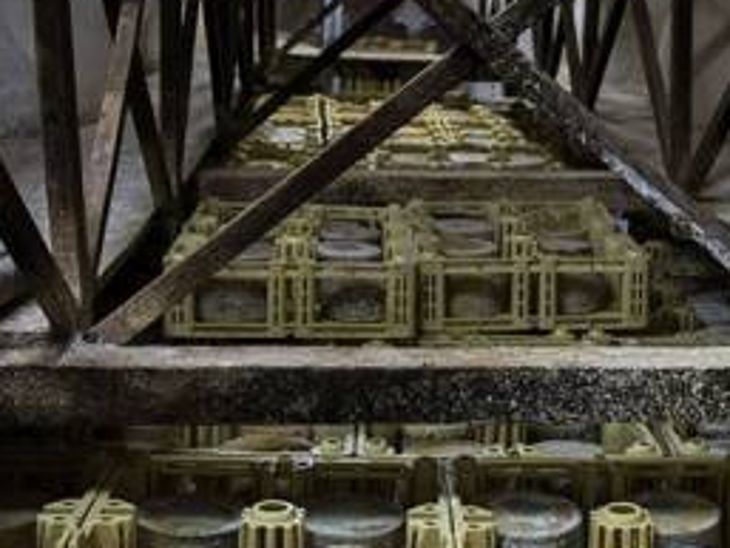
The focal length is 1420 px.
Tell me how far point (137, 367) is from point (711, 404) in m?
1.18

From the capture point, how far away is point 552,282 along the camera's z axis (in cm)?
370

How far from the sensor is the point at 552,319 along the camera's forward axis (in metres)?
3.70

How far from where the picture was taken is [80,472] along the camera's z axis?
311 centimetres

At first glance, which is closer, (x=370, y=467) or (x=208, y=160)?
(x=370, y=467)

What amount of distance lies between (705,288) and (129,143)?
8.96 feet

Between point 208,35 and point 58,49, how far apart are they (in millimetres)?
2684

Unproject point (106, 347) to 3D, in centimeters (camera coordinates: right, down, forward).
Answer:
(-52, 15, 308)

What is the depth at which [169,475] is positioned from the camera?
314 centimetres

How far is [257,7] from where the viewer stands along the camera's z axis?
912 centimetres

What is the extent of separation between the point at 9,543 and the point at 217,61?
3.24m

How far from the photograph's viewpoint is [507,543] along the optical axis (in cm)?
276

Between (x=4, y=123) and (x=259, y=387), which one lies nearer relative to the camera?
(x=259, y=387)

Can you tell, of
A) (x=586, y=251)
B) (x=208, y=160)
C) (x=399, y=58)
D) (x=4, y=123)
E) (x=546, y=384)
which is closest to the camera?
(x=546, y=384)

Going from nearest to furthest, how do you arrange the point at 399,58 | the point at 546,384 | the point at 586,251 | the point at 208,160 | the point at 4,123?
the point at 546,384 < the point at 586,251 < the point at 208,160 < the point at 4,123 < the point at 399,58

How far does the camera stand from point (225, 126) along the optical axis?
19.3 feet

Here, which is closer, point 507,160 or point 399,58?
point 507,160

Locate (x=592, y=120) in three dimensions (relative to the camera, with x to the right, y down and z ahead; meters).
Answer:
(0.56, -0.38, 3.45)

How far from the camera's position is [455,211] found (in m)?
4.81

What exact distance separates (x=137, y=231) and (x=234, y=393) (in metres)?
1.26

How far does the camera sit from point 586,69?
6.38m

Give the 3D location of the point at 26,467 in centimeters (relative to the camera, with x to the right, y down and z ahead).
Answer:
(-68, 40, 312)

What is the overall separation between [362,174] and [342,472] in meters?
2.25
